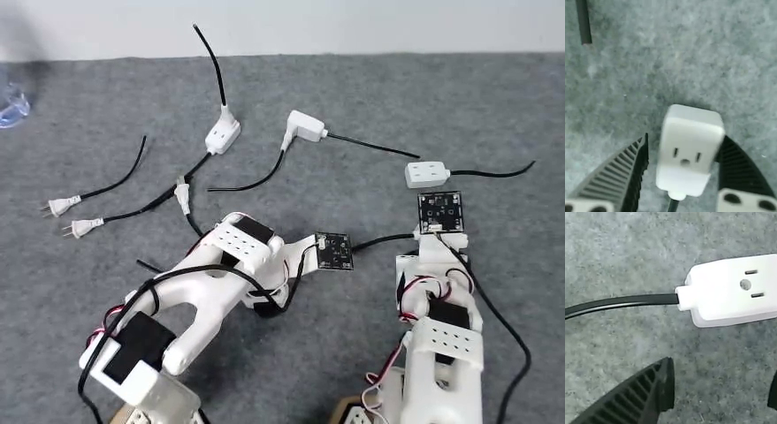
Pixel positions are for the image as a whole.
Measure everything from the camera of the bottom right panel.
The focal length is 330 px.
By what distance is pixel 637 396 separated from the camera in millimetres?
110

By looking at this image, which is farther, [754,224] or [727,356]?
[754,224]

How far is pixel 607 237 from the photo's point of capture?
0.585ft

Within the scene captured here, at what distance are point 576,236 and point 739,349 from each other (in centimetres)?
10.3

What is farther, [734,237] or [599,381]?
[734,237]

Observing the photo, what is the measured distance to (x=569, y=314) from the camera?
162 millimetres

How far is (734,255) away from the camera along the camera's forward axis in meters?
0.185

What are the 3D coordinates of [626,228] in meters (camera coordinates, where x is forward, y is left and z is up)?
(0.181, 0.024, 0.048)

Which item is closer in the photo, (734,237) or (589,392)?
(589,392)

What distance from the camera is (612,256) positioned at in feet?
0.577

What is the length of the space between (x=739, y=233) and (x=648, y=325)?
0.250 feet

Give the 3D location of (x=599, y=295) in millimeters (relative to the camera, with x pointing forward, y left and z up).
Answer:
(169, 36, 11)

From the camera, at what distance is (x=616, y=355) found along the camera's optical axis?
0.533 ft

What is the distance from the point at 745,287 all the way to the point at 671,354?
0.163ft

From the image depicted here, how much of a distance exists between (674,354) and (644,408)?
6.2 cm

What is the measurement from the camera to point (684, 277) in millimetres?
177

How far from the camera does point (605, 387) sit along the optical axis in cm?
15.8

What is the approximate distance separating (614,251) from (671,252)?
30 millimetres

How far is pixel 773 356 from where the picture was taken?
0.562 ft

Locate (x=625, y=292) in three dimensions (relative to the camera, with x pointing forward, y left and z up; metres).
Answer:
(0.171, 0.023, 0.013)
